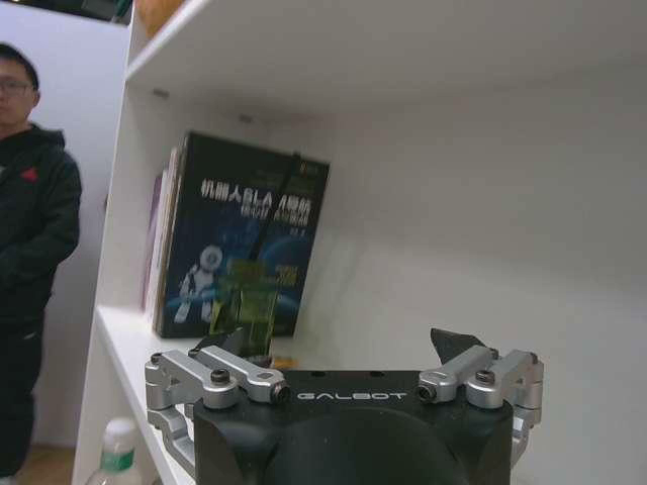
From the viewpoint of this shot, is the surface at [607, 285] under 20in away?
Yes
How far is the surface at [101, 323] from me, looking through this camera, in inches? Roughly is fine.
21in
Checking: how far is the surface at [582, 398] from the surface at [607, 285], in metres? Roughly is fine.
0.08m
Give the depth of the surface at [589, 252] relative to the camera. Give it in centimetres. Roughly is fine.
29cm
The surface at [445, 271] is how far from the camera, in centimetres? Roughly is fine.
39cm
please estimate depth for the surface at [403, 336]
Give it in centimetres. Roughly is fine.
42cm
